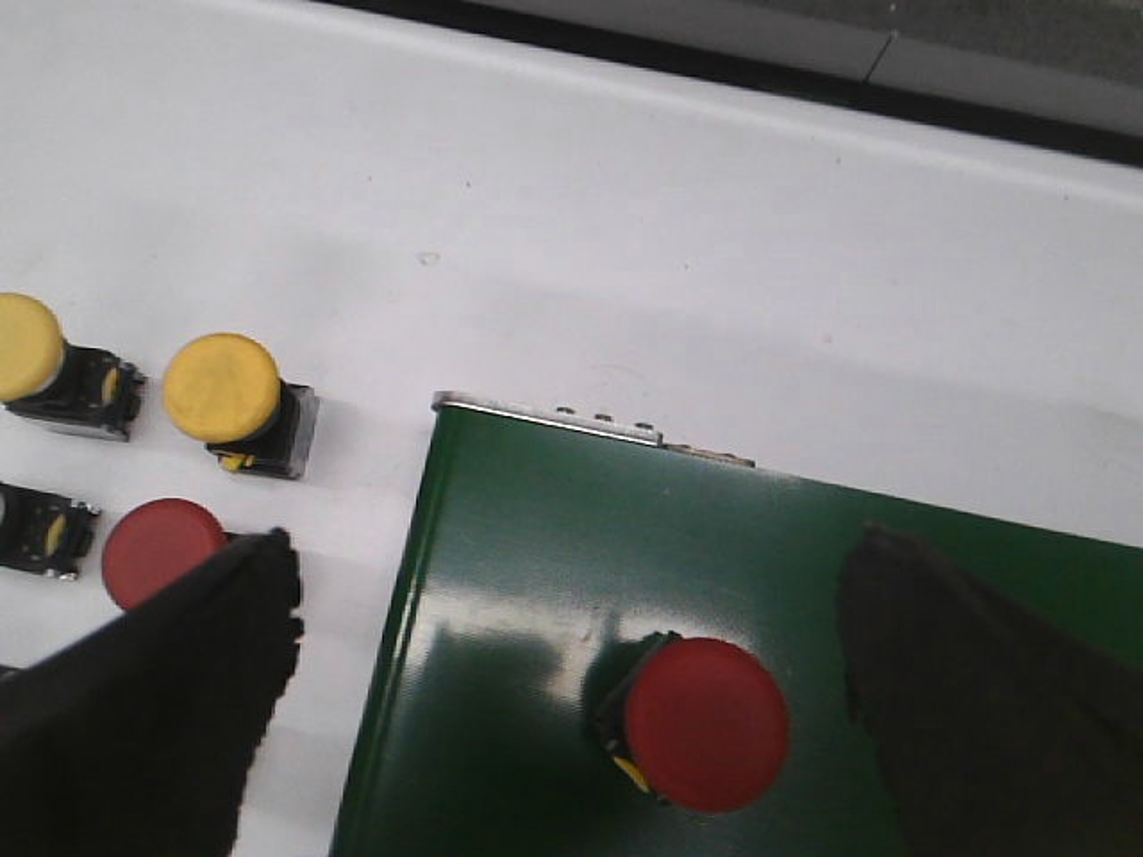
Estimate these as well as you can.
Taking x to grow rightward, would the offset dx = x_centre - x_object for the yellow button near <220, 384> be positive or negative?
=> positive
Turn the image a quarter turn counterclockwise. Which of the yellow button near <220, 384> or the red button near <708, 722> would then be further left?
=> the yellow button
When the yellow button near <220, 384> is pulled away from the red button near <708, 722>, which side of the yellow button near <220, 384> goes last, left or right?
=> right
